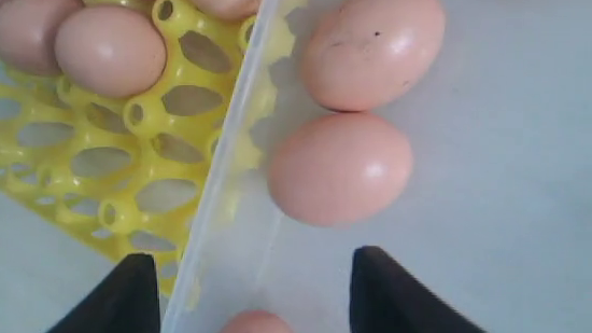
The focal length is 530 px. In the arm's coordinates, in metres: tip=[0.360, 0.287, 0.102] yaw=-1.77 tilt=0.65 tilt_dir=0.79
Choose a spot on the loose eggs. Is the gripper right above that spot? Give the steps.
Loose eggs: pixel (339, 168)
Spot straight below the gripper: (398, 221)
Error right in the picture ≈ -0.011 m
Error up in the picture ≈ 0.023 m
Picture right, in the arm's axes = (cos(yaw), sin(yaw)) = (cos(-1.77), sin(-1.77)) = (-0.198, -0.980)
Picture up, in the arm's axes = (-sin(yaw), cos(yaw)) = (0.980, -0.198)
Move = error right × picture right + error up × picture up = -0.011 × (-0.198, -0.980) + 0.023 × (0.980, -0.198) = (0.025, 0.006) m
New position = tip + move = (0.360, 0.287) + (0.025, 0.006) = (0.385, 0.293) m
Distance to move = √(0.025² + 0.006²) = 0.026 m
Lined up (within 0.02 m)? 0.026 ≥ 0.02, so no
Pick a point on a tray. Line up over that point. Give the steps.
Tray: pixel (108, 174)
Spot straight below the gripper: (398, 221)
Error right in the picture ≈ -0.146 m
Error up in the picture ≈ 0.012 m
Picture right, in the arm's axes = (cos(yaw), sin(yaw)) = (cos(-1.77), sin(-1.77)) = (-0.198, -0.980)
Picture up, in the arm's axes = (-sin(yaw), cos(yaw)) = (0.980, -0.198)
Move = error right × picture right + error up × picture up = -0.146 × (-0.198, -0.980) + 0.012 × (0.980, -0.198) = (0.041, 0.141) m
New position = tip + move = (0.360, 0.287) + (0.041, 0.141) = (0.401, 0.428) m
Distance to move = √(0.041² + 0.141²) = 0.147 m
Lined up already (within 0.02 m)? 0.147 ≥ 0.02, so no
